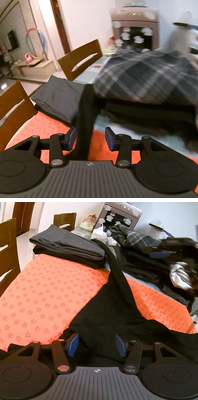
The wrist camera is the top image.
### Give the depth of the plaid garment at pixel x=147, y=79 relative to the camera. Use cm. Spell it out.
Twenty-one centimetres

### For point x=123, y=86 and point x=23, y=40, whose distance to the camera is larger?
Point x=23, y=40

### Compute the norm of the vector from the plaid garment at pixel x=147, y=79 to point x=13, y=19. Use cm. Spell it out.
Four hundred eighteen centimetres

### What is the depth value of point x=13, y=19, in cm? Spell it out.
Two hundred thirteen centimetres

